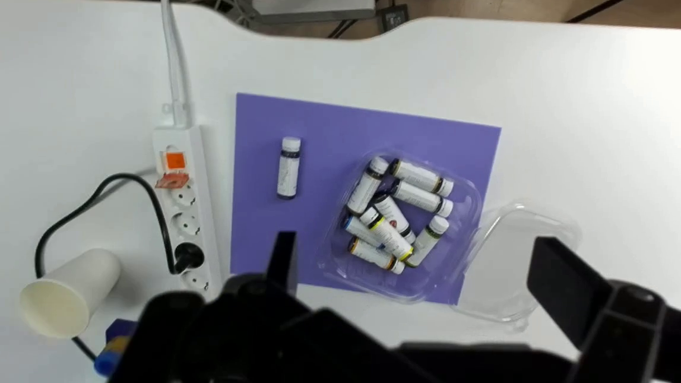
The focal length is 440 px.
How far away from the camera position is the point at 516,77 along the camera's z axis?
0.515 m

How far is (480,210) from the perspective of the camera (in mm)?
572

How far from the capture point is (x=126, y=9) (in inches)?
20.01

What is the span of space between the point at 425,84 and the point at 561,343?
435 millimetres

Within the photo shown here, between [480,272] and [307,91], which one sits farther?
[480,272]

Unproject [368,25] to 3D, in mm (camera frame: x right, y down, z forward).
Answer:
(81, -484, 1284)

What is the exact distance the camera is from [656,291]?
1.980ft

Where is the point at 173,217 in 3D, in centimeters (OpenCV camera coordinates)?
(-21.8, 3.4, 56.3)

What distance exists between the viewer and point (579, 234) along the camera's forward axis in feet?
1.902

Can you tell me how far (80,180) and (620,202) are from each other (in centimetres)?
71.0

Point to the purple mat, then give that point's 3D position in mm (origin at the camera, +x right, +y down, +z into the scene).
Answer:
[261, 221], at (-108, 41, 590)

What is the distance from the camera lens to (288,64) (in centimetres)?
52.0

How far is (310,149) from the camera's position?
0.552 meters

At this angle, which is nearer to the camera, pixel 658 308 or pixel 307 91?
pixel 658 308

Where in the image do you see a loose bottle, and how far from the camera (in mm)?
[288, 168], 539 mm

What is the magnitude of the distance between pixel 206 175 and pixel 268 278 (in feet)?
1.564

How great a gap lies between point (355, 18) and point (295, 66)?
2.602 ft

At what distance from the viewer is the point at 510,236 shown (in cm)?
58.3
